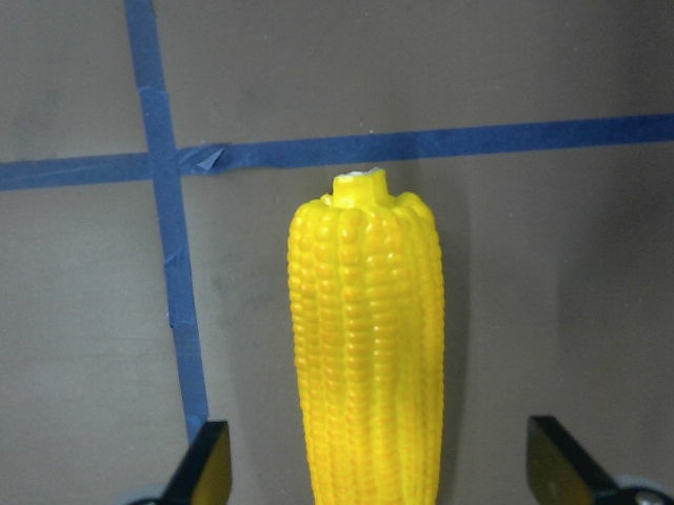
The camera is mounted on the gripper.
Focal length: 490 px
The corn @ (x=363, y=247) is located 0.062 m from the end effector's fingertips.
